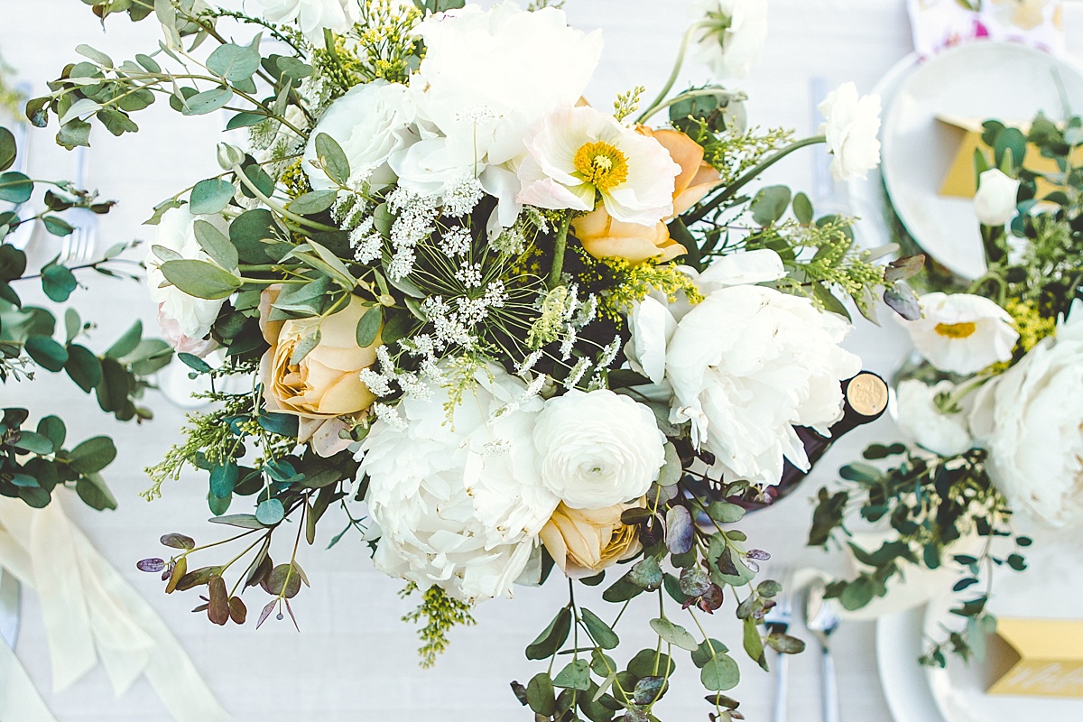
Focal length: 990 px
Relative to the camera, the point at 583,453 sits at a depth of 22.7 inches.
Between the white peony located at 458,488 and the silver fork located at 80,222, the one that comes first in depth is the white peony.
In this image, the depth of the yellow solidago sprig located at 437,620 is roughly 29.2 inches.
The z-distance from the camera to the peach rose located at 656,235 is 24.3 inches.
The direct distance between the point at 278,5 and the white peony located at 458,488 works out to 12.3 inches.
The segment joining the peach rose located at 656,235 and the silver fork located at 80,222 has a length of 23.9 inches.
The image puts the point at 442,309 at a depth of 23.2 inches.
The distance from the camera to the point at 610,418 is 22.9 inches.
